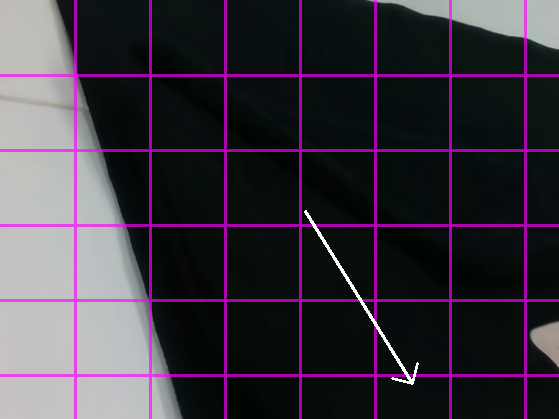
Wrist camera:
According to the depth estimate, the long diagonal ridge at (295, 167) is 0.31 m from the camera.
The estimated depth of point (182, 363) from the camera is 0.22 m.
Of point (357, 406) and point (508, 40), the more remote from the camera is point (508, 40).
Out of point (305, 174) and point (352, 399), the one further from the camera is point (305, 174).
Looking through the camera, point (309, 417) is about 0.21 m away.
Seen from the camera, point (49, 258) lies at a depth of 0.23 m.
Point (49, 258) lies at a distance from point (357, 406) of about 0.12 m.
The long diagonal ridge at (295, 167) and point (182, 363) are 0.13 m apart.
